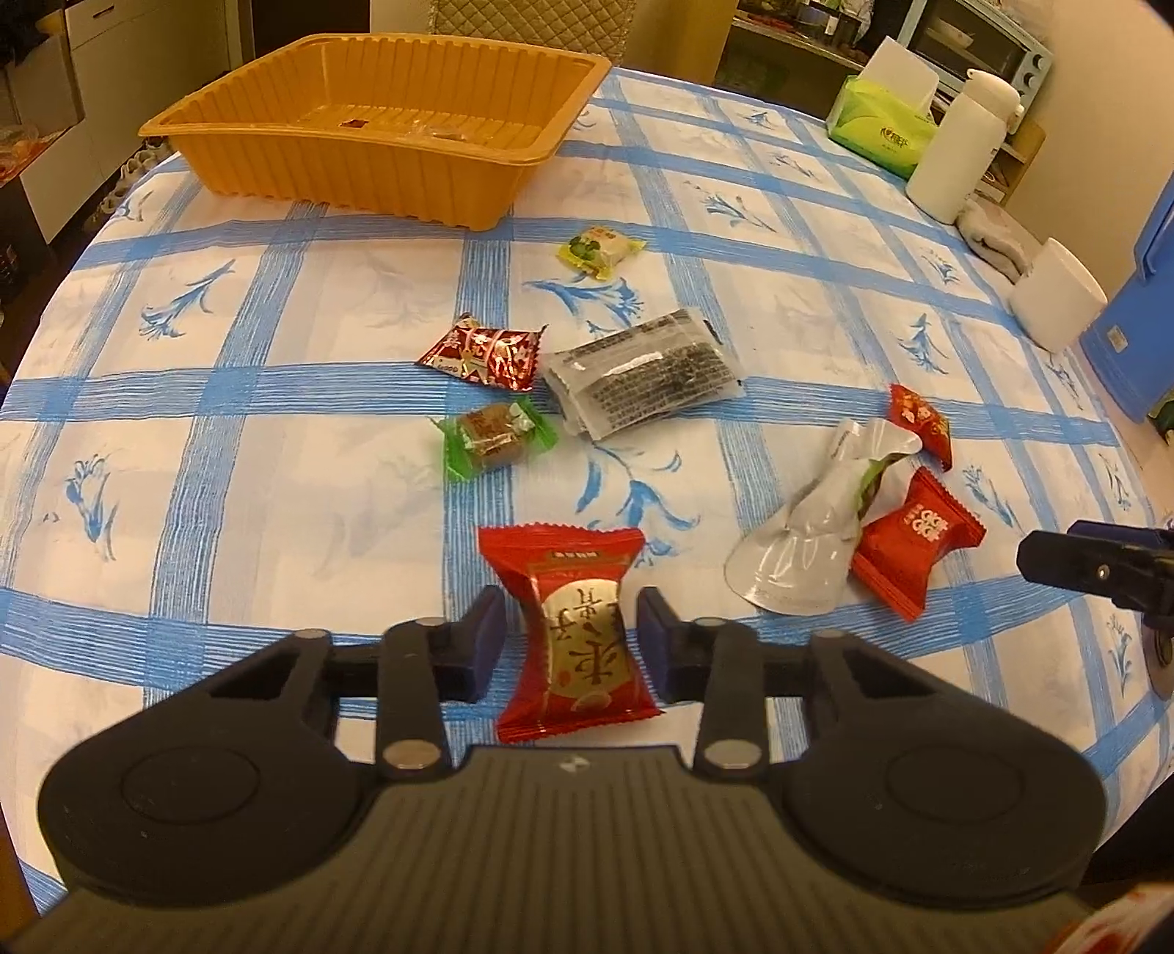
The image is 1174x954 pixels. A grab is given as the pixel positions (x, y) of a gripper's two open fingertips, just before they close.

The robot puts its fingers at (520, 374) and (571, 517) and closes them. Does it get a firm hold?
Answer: No

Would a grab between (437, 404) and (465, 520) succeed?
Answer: Yes

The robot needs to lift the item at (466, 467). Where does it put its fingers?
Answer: [[462, 384], [531, 509]]

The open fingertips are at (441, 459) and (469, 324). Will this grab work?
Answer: No

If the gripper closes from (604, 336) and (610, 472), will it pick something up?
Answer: Yes

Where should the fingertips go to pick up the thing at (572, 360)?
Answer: [[581, 338], [601, 476]]

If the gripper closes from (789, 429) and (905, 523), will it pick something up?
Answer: Yes

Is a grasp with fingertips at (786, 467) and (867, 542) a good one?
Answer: Yes

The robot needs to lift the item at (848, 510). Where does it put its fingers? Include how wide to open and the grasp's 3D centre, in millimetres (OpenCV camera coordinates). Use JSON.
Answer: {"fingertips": [[788, 468], [866, 539]], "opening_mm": 47, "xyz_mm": [107, 17, 213]}

